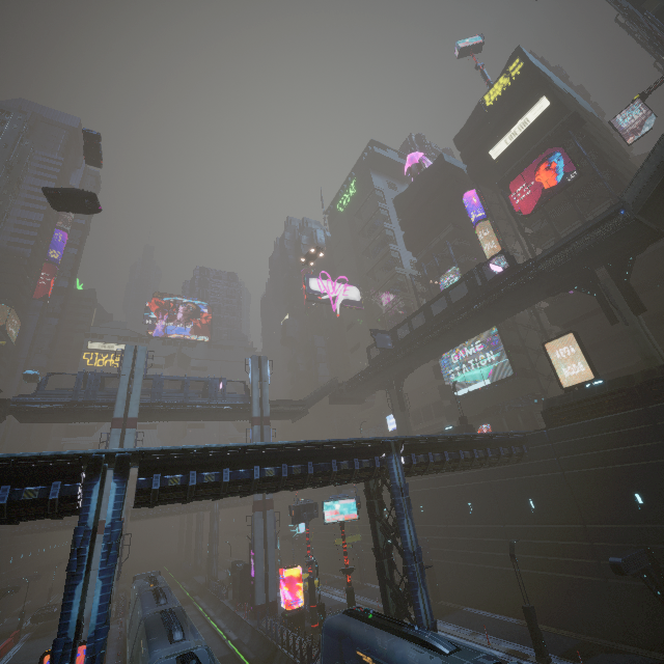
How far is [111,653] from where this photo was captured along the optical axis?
28359 millimetres

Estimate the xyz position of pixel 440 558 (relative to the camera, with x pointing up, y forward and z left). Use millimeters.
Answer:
(-20836, 30516, -9965)

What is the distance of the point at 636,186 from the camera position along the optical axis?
21.8m

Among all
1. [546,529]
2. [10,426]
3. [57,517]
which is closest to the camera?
[57,517]

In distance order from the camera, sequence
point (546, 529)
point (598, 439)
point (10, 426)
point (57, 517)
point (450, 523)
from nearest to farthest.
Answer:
point (57, 517) → point (598, 439) → point (546, 529) → point (450, 523) → point (10, 426)

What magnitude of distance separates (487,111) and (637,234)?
1243 inches

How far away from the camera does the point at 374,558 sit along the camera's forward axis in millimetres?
38625

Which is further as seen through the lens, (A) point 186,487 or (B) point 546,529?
(B) point 546,529

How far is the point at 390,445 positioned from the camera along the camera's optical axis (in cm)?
1902

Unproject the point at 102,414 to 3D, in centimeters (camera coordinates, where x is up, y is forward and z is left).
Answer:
(-865, 3481, 2410)

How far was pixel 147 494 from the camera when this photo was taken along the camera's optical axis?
13219 mm

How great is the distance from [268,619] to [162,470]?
82.6 ft

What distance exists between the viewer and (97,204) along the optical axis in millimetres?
26328

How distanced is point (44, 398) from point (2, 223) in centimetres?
5342

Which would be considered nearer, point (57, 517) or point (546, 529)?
point (57, 517)

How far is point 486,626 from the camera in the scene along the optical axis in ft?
77.7

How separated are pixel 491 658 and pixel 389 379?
95.4 ft

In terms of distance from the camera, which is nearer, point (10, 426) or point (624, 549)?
point (624, 549)

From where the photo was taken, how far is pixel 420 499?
33.7 metres

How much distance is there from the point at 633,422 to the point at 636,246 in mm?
12542

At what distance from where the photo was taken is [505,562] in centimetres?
2525

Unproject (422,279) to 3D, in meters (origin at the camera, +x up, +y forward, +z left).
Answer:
(8.47, 53.69, -14.68)

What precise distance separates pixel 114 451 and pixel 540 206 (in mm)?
41787
